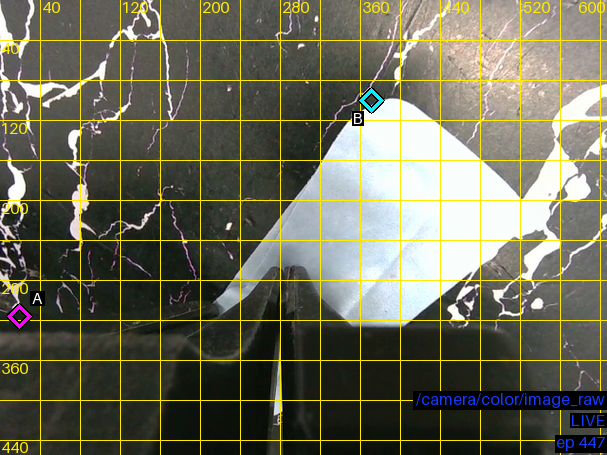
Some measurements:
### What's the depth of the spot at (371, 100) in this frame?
0.123 m

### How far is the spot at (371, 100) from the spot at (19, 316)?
0.129 m

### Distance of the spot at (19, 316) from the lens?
0.111 m

